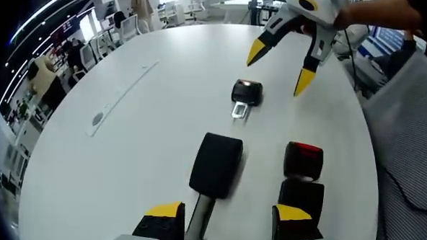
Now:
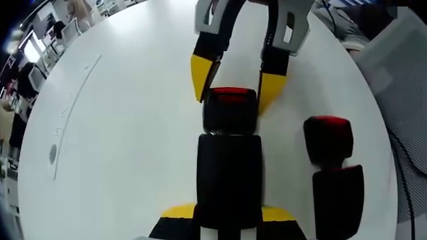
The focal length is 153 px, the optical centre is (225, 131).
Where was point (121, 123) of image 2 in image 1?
[165, 113]
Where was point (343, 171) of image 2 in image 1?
[306, 183]
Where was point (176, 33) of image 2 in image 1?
[221, 62]
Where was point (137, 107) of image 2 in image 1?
[179, 106]
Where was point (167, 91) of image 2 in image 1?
[202, 102]
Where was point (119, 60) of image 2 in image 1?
[174, 69]
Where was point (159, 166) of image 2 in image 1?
[181, 145]
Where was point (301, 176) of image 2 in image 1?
[272, 182]
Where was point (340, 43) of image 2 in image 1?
[356, 93]
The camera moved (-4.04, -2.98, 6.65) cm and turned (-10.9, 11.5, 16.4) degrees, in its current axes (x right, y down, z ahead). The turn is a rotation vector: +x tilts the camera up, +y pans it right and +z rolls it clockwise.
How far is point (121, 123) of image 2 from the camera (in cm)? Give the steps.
Same point in image 1: (165, 113)
Lens distortion: too large to triangulate
Estimated depth ~ 15.8 cm
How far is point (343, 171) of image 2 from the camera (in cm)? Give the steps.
Same point in image 1: (306, 183)
Lens distortion: too large to triangulate
Estimated depth ~ 10.1 cm
